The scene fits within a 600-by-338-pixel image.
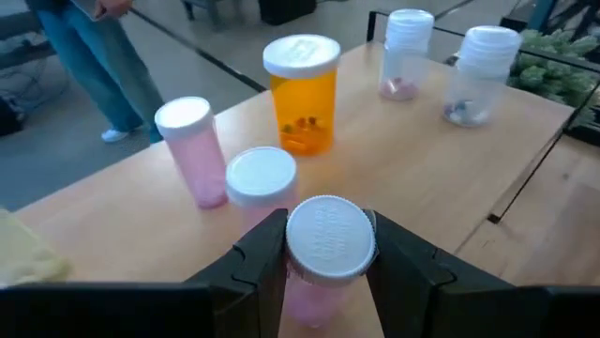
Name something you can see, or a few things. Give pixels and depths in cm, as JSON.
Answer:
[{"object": "shelf", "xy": [441, 161], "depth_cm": 19.8}, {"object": "pink bottle", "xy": [322, 253], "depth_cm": 8.7}]

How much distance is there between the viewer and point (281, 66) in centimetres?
16.6

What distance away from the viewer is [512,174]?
185mm

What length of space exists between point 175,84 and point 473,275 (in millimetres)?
2536

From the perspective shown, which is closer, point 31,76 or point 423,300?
point 423,300

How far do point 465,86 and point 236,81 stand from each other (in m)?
2.250

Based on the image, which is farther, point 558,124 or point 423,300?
point 558,124

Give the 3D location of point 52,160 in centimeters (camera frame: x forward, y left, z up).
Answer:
(174.9, 145.2, 6.8)

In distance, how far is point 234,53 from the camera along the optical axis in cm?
260.8

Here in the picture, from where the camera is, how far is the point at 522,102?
9.30 inches

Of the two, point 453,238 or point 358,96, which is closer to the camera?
point 453,238

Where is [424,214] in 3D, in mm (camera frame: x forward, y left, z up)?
(170, -68, -24)

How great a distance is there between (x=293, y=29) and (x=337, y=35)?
1.468ft

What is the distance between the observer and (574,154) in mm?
395

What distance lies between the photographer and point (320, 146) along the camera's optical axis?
0.209 meters

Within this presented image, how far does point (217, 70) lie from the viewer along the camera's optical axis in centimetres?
240.5

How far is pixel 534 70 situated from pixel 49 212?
0.442 m

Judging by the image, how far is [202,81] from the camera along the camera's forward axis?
90.69 inches
